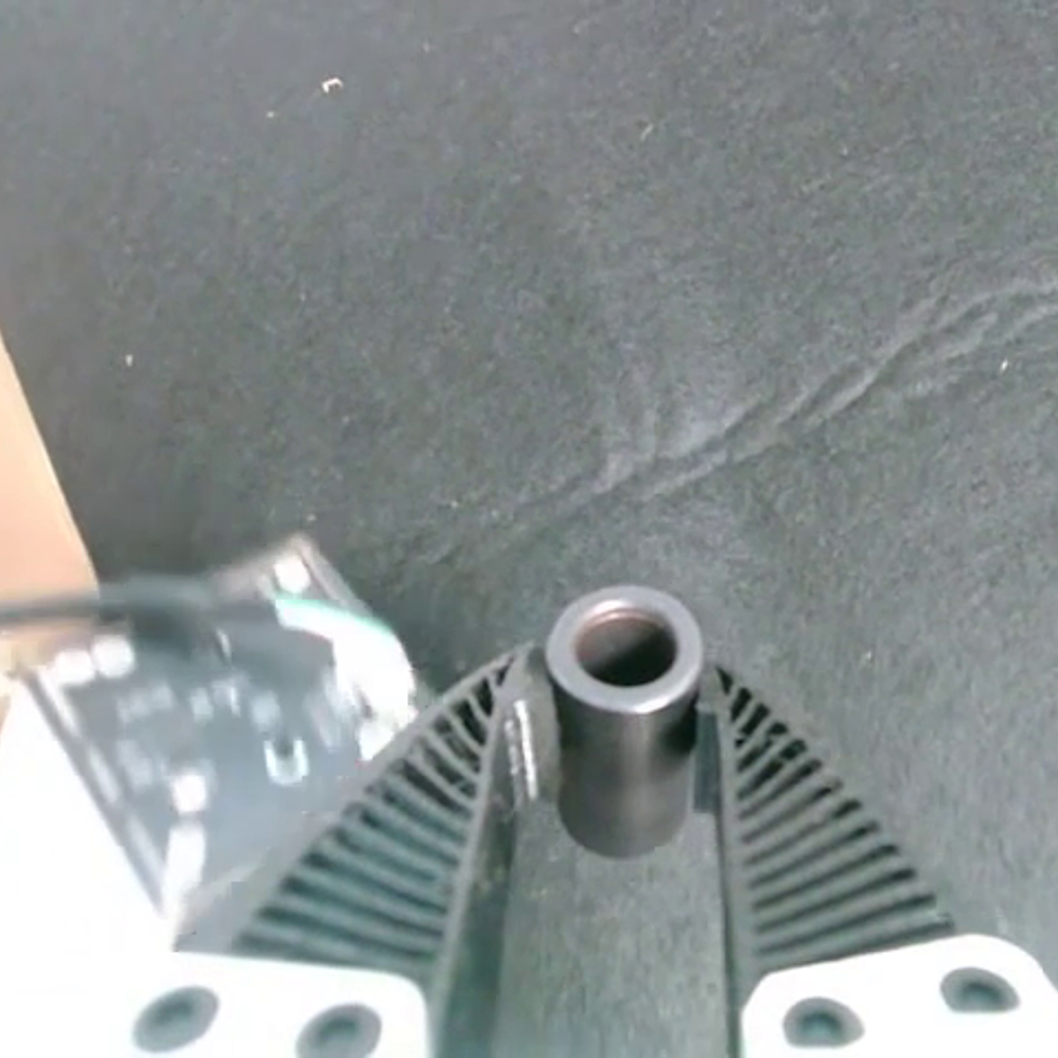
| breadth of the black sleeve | 1.7cm |
